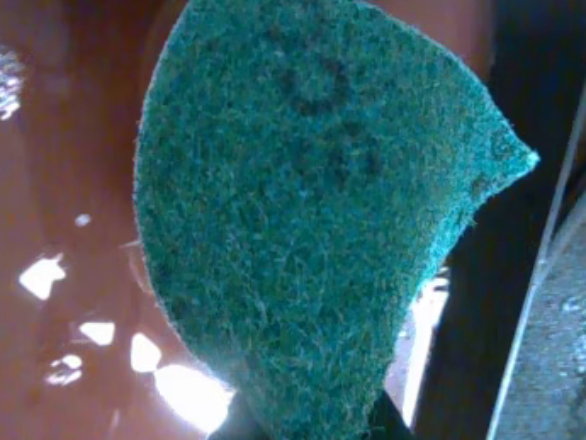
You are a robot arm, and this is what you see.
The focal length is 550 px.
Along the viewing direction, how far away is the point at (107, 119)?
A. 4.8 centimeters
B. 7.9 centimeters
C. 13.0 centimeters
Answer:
C
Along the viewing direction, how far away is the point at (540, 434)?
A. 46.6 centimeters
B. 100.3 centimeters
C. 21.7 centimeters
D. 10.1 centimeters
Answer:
C
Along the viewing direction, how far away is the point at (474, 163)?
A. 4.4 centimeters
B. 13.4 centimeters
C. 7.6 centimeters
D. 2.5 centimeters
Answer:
C
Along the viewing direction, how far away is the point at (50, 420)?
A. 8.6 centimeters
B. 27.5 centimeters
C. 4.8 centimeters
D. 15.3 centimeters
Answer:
D
